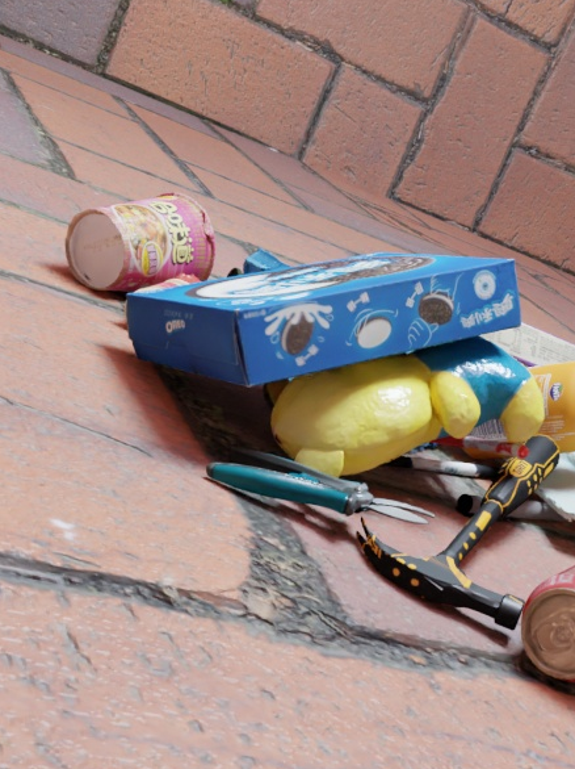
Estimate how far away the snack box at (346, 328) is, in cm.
91.4
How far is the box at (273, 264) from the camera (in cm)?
106.3
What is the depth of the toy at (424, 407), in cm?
91.0
